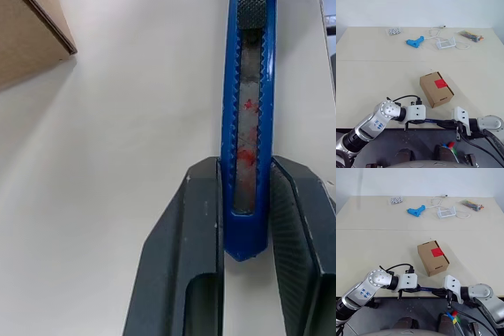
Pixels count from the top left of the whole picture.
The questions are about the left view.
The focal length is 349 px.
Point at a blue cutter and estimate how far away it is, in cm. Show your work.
Position in the image: (250, 91)
Opposite edges: (223, 96), (273, 97)
Size in the image = sqrt((273 - 223)**2 + (97 - 96)**2) = 50 px
Real size ~ 1.4 cm
Depth = focal length * real size / size in the image = 349 * 1.4 / 50 = 9.8 cm
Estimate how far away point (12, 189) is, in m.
0.119
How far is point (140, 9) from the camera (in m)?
0.135
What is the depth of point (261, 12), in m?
0.106
